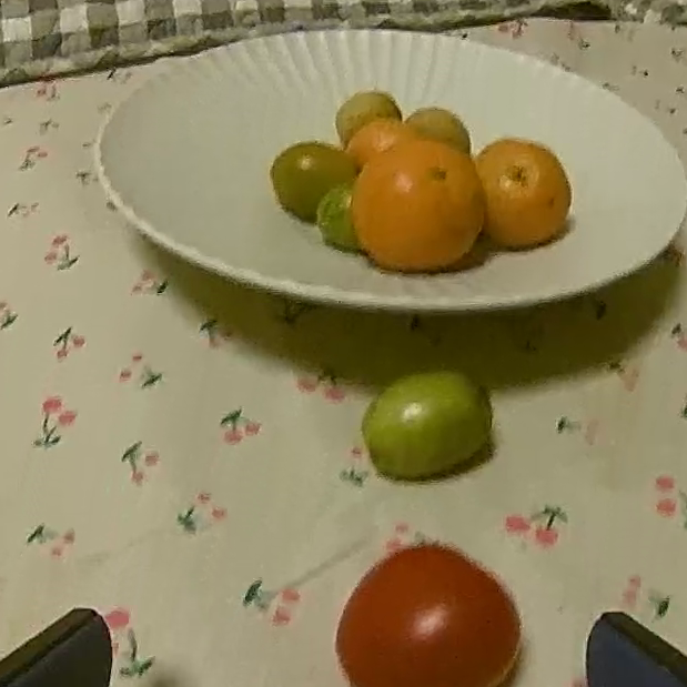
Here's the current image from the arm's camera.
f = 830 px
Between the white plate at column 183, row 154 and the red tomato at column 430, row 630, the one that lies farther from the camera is the white plate.
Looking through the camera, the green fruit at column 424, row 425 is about 21.1 cm away.
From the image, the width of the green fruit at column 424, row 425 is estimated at 3.5 cm.
